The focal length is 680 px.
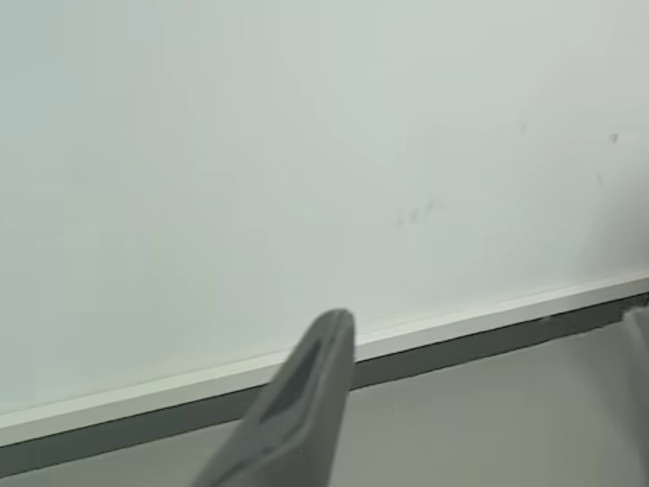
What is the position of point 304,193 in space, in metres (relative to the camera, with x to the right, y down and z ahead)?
(-0.014, -0.042, 0.596)

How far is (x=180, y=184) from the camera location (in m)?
0.571

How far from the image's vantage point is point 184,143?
21.86 inches

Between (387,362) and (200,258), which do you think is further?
(387,362)

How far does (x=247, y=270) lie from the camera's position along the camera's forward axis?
0.622 m

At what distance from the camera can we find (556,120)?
0.611 meters

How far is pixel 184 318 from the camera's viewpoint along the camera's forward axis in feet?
2.078

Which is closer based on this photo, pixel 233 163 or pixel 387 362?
pixel 233 163

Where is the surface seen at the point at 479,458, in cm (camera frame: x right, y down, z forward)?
(14.9, 21.1, 63.3)

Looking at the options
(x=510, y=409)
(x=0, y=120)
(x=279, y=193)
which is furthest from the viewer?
(x=510, y=409)

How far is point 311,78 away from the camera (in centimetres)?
55.0

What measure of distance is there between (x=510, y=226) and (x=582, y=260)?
0.110 metres

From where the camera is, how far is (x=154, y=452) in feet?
2.223

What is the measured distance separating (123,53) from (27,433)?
34.3 centimetres

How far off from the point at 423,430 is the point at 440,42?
0.371m

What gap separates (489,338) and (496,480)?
6.71 inches

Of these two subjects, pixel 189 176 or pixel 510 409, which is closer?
pixel 189 176

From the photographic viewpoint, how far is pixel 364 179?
0.600 metres

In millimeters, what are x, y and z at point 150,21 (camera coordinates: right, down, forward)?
(-114, -150, 508)

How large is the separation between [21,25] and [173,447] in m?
0.388

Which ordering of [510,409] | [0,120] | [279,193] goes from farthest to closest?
[510,409] → [279,193] → [0,120]

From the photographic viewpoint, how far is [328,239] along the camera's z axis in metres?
0.623

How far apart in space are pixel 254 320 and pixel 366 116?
0.216 m
